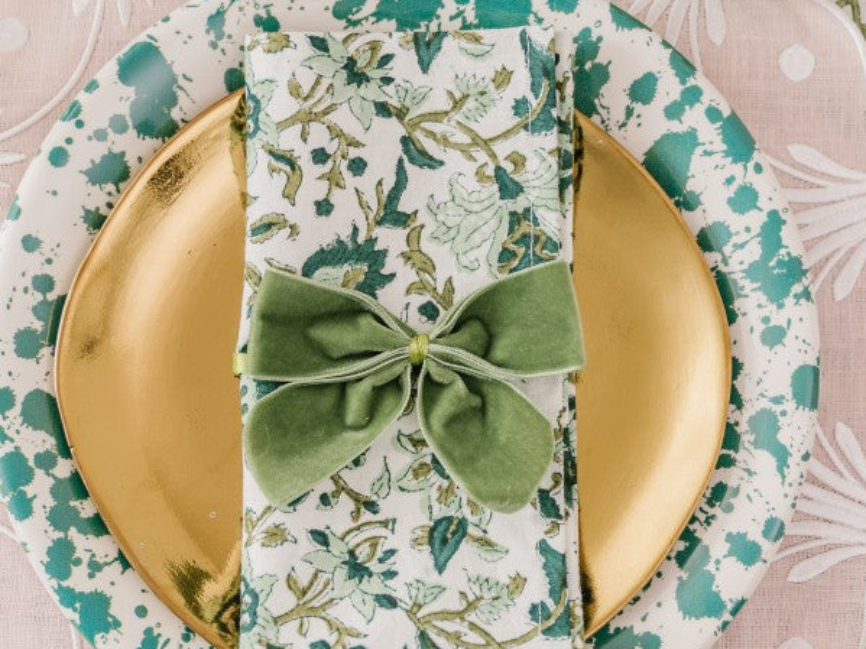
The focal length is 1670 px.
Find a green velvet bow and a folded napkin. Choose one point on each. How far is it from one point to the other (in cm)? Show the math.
Green velvet bow: pixel (404, 375), depth ≈ 52.2 cm
Folded napkin: pixel (411, 375), depth ≈ 52.3 cm
Offset across the image ≈ 0.2 cm
Depth offset = 52.3 − 52.2 = 0.1 cm
Straight-line distance = √(offset across the image² + depth offset²) = √(0.2² + 0.1²) = 0.2 cm
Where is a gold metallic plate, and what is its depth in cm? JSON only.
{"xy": [190, 382], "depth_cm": 55.7}
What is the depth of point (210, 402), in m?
0.557
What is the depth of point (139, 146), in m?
0.560
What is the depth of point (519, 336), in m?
0.520
